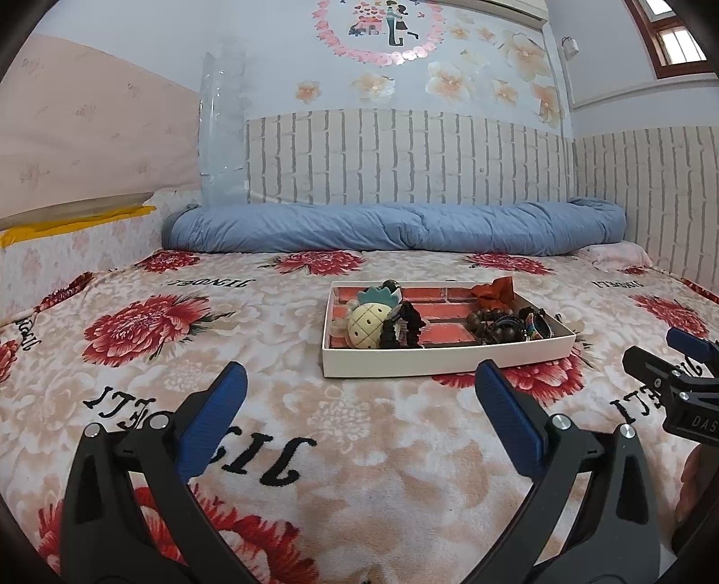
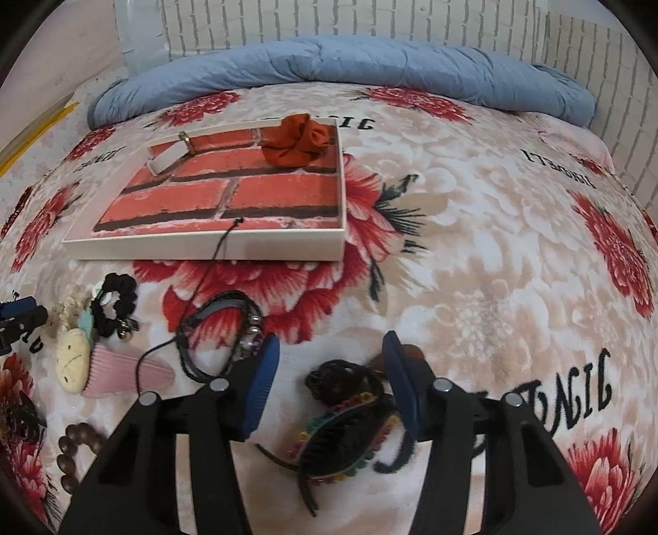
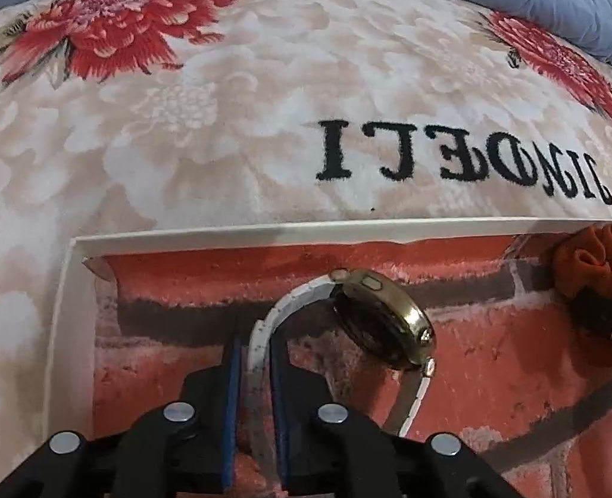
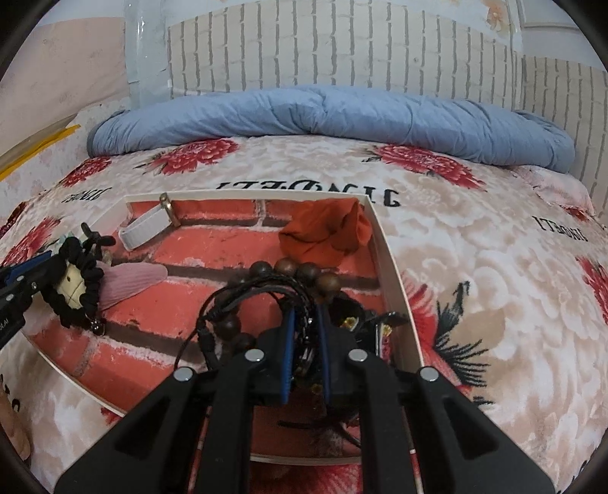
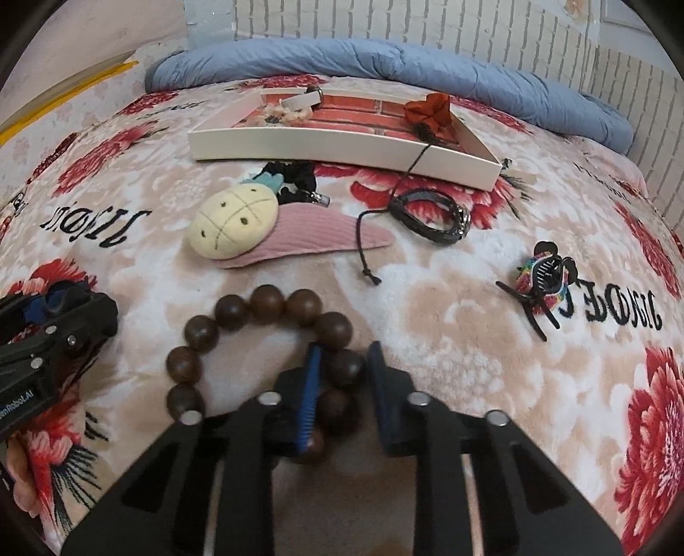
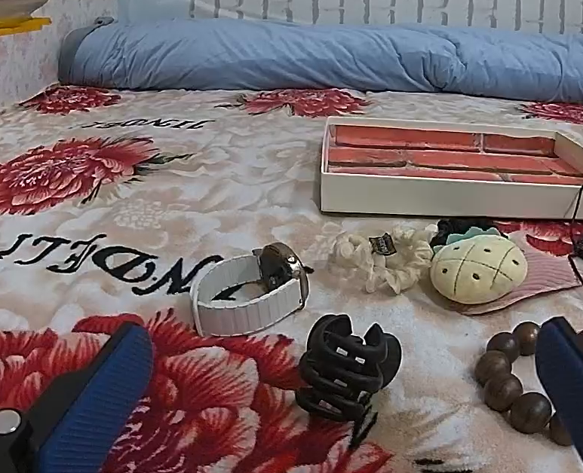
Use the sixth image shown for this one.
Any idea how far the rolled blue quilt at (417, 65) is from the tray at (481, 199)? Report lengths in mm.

~673 mm.

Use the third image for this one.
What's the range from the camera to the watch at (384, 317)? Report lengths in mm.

~114 mm.

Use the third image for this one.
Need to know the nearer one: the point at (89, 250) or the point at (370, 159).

The point at (89, 250).

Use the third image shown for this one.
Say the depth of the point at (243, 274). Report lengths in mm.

~145 mm.

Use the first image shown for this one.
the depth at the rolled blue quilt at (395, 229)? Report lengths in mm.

~898 mm.

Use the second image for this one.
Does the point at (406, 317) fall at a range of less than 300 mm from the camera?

Yes.

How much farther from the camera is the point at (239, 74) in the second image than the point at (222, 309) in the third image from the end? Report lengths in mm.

418 mm.

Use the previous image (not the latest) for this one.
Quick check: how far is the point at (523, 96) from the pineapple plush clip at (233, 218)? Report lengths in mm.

~953 mm.

